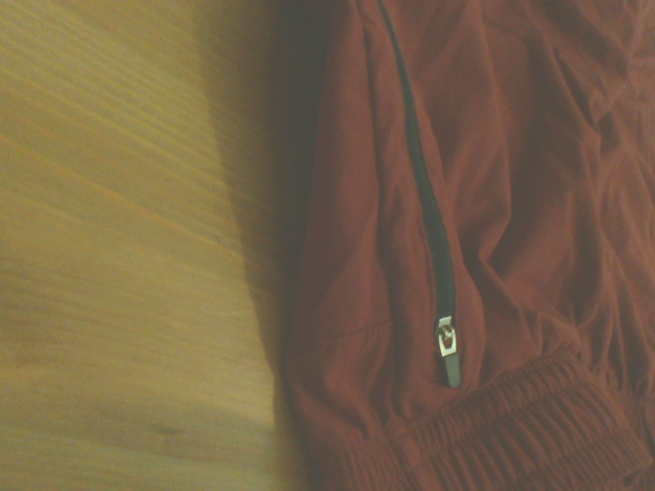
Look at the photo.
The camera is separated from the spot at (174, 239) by 16 cm.
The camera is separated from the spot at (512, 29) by 27 cm.
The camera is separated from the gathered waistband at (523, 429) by 19 cm.
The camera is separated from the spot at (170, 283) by 15 cm.
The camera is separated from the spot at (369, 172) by 17 cm.
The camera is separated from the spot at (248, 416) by 16 cm.
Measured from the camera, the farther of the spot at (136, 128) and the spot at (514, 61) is the spot at (514, 61).
